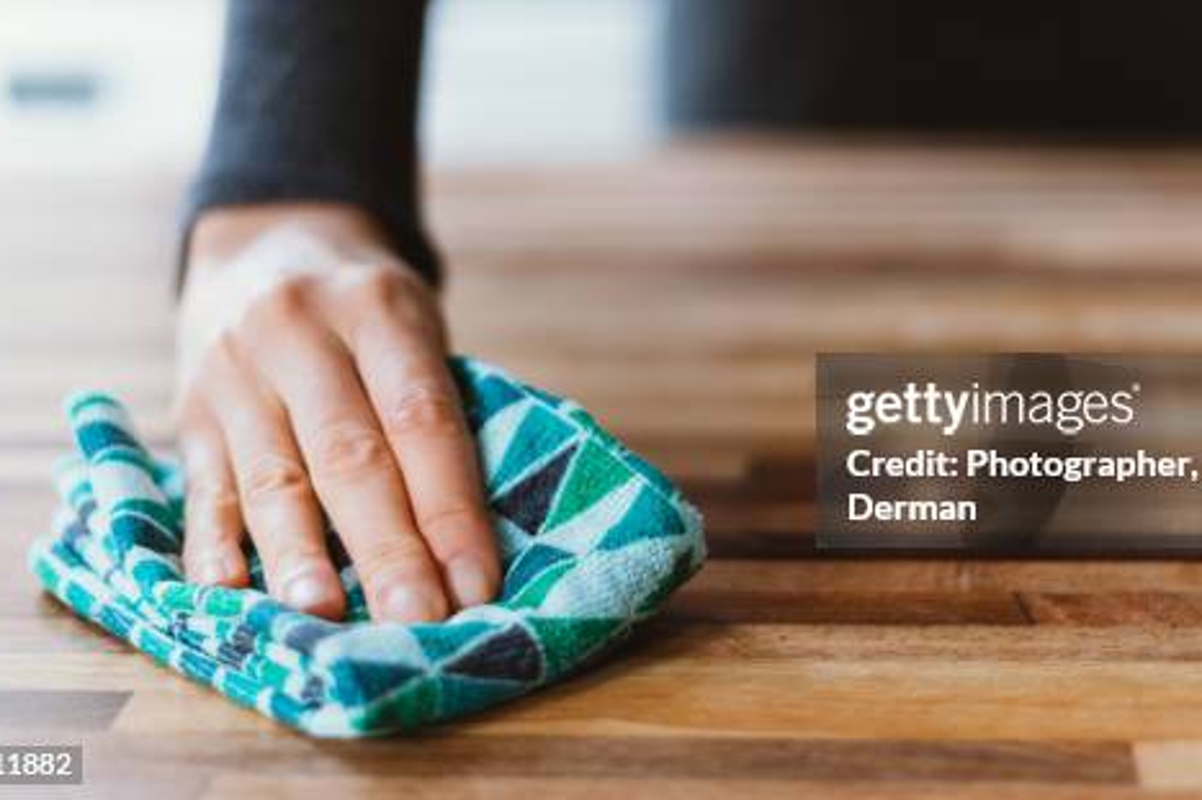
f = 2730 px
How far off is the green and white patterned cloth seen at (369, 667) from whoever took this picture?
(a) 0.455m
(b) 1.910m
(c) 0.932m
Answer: (c) 0.932m
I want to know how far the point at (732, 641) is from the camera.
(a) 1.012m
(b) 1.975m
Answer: (a) 1.012m
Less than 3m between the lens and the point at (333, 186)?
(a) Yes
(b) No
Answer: (a) Yes
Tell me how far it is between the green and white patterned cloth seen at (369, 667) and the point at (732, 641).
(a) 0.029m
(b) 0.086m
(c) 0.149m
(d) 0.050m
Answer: (c) 0.149m
